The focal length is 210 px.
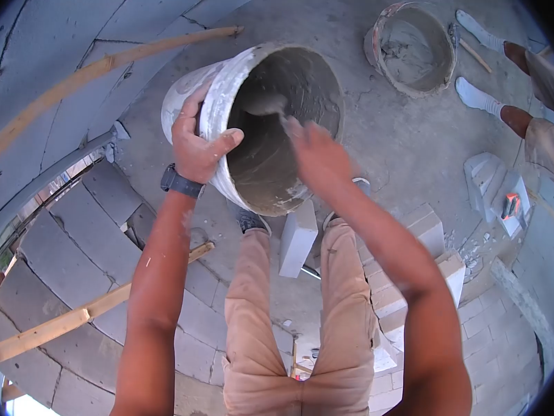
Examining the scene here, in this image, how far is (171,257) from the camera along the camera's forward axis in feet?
0.892

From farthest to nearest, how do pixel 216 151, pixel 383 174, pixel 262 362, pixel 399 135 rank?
pixel 383 174 > pixel 399 135 > pixel 262 362 > pixel 216 151

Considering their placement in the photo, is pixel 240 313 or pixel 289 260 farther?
pixel 289 260

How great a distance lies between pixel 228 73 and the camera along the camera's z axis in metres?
0.241

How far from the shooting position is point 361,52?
0.507m

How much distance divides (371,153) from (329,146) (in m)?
0.472

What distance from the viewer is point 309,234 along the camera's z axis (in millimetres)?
680

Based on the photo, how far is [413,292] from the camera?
25.6cm

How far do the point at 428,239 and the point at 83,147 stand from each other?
1415 millimetres

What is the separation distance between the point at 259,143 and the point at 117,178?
2.232ft

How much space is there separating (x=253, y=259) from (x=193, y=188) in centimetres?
48.8

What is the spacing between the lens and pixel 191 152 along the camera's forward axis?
0.255m

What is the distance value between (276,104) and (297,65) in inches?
4.19

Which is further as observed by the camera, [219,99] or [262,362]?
[262,362]

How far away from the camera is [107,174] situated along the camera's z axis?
2.317 ft

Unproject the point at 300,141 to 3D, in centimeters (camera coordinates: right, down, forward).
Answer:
(4.0, -11.1, 34.6)

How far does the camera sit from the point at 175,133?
254mm

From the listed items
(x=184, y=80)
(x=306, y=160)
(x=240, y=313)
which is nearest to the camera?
(x=306, y=160)

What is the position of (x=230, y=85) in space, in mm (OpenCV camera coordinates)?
(-59, -159, 240)

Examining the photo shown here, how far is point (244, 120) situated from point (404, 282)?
593 mm

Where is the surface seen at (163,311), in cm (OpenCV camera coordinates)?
(-16.5, 15.2, 25.5)

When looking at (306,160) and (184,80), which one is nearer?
(306,160)

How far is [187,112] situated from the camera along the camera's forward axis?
24.9cm
